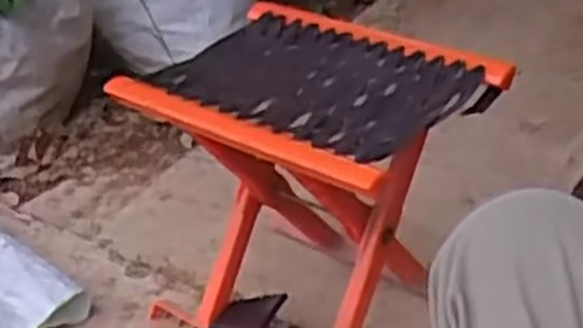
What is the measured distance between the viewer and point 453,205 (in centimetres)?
124.1

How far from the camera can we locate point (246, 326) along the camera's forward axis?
1039mm

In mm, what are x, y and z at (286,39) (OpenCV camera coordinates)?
(-5, -140, 1022)

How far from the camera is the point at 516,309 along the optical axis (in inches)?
19.67

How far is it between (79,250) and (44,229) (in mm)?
99

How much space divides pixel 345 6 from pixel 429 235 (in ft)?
2.801

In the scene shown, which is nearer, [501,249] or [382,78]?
[501,249]

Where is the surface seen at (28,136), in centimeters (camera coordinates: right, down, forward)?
(-44.0, -4.5, 151.4)

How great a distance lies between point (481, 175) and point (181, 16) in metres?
0.641

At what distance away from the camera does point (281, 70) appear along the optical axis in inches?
39.39

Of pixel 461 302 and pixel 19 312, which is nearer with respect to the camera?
pixel 461 302

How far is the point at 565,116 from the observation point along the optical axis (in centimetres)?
138.6

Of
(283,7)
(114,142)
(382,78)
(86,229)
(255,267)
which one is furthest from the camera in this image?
(114,142)

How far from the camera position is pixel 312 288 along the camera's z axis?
1163 mm

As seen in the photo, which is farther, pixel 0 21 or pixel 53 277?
pixel 0 21

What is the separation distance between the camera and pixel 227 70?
3.304 ft

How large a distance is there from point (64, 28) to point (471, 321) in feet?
3.851

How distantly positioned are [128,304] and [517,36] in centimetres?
80.0

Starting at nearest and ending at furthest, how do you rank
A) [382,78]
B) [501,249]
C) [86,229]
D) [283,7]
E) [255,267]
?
[501,249], [382,78], [283,7], [255,267], [86,229]

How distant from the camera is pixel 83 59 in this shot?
1.588 metres

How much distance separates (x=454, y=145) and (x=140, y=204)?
469mm

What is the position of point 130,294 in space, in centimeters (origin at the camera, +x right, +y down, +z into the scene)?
(-20.7, 16.9, 117.8)

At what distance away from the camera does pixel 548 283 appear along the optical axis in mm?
495
